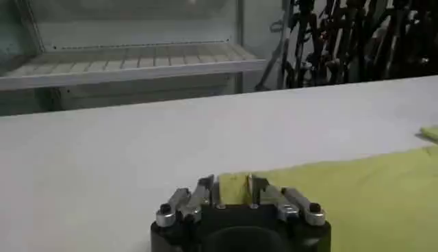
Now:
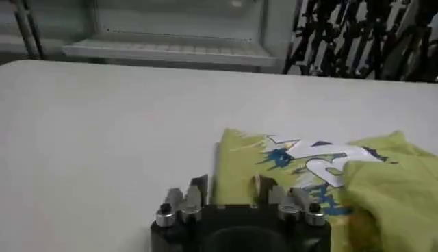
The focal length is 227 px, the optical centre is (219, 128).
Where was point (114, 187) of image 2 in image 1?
out of view
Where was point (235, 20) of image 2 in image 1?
[207, 20]
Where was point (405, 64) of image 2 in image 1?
[390, 49]
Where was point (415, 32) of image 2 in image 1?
[393, 15]
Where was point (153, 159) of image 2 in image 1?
out of view
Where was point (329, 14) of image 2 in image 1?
[312, 4]
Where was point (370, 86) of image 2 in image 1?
[412, 90]
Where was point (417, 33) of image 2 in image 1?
[396, 16]
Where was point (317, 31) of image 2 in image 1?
[301, 24]
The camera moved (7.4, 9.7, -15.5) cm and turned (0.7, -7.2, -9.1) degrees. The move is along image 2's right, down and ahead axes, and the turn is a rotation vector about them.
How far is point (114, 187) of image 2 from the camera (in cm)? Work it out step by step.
Match in image 1: out of view, so can't triangulate
Estimated depth ≈ 21.6 cm
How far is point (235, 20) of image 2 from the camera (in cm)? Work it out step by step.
Match in image 1: (207, 20)
Lens distortion: small
Without the rotation = (207, 20) rotated by (-0.7, 7.2, 9.1) degrees = (252, 24)
Disparity in x = 252 − 235 = 17 px
Pixels from centre = 252 − 219 = 33 px
Depth = (focal length × move right − pixels from centre × move ahead) / disparity = (227 × 7.4 − 33 × (-15.5)) / 17 = (1679.8 − (-511.5)) / 17 = 2191.3 / 17 = 128.9 cm
